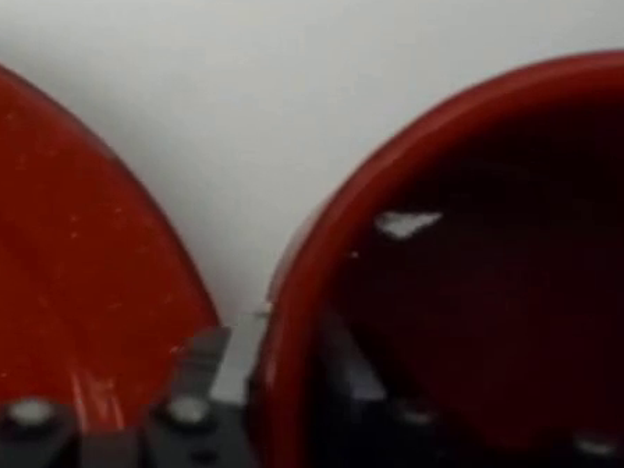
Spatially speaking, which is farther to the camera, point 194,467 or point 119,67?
point 119,67

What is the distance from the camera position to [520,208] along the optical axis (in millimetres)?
222

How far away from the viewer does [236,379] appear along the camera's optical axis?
0.14 m

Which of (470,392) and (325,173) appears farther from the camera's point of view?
(325,173)

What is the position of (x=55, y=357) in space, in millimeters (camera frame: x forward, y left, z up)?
(285, 73, -35)

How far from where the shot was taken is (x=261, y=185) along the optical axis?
0.29 metres

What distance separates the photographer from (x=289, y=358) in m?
0.15

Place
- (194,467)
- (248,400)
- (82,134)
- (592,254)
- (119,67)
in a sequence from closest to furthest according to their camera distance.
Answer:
1. (194,467)
2. (248,400)
3. (592,254)
4. (82,134)
5. (119,67)

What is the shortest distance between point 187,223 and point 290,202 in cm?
3.0

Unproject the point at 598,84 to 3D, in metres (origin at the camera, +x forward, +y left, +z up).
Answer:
(0.153, -0.038, 0.020)

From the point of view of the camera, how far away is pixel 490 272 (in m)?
0.23

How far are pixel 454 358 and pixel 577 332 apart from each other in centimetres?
2.4

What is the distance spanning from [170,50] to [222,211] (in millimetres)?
48

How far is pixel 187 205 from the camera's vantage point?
0.29m

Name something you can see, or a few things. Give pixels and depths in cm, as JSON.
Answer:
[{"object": "cup", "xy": [599, 289], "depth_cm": 22.3}]

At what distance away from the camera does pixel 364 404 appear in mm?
140

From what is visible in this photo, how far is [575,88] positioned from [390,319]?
0.08m

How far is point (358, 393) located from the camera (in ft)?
0.47
